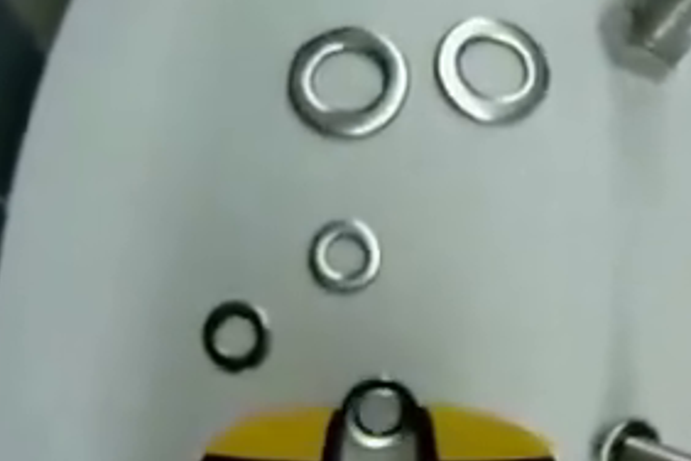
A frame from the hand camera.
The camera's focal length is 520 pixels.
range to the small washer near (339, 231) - 14.1 cm
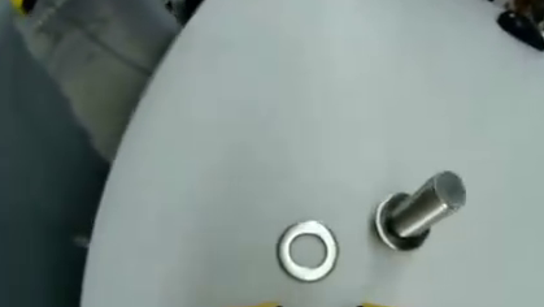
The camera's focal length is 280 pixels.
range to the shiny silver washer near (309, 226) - 16.3 cm
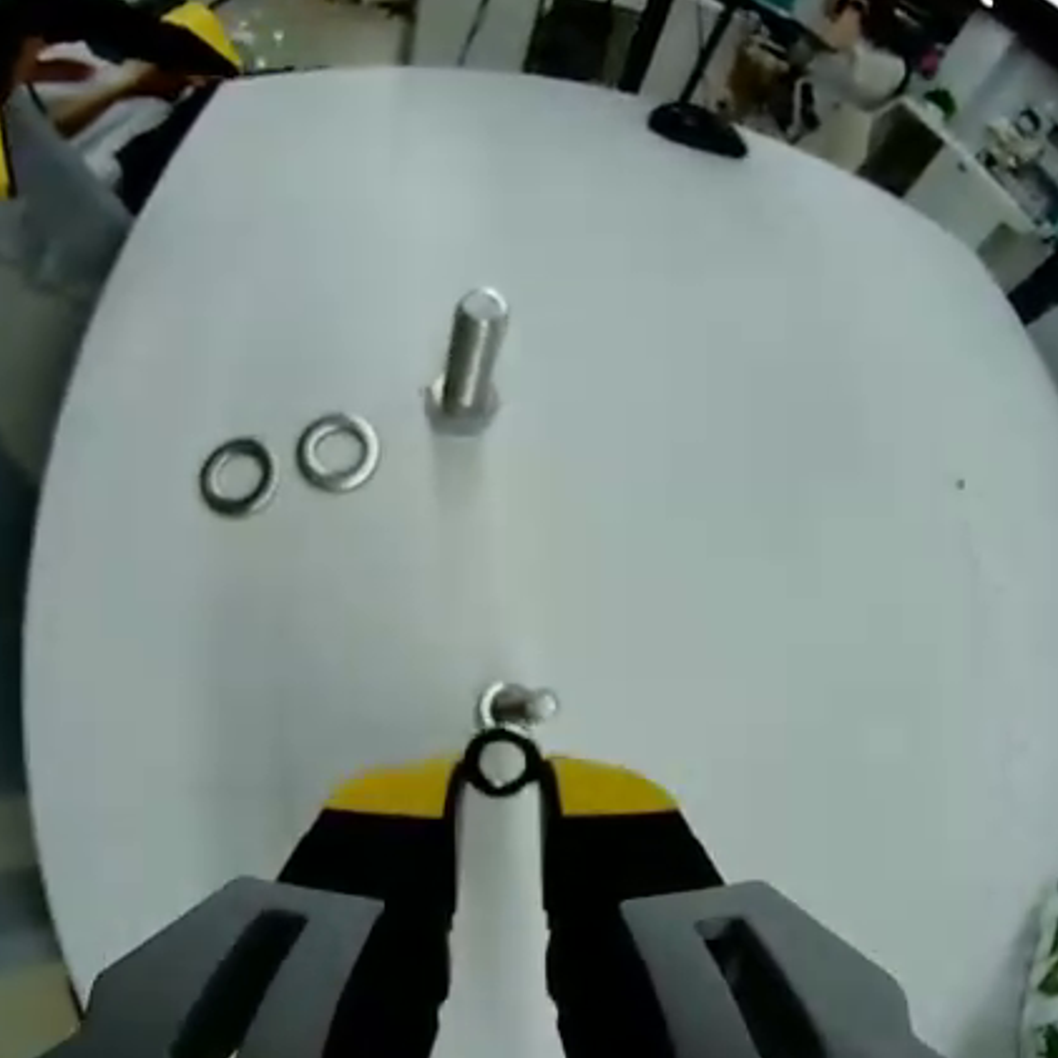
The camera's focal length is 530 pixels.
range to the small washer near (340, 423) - 22.3 cm
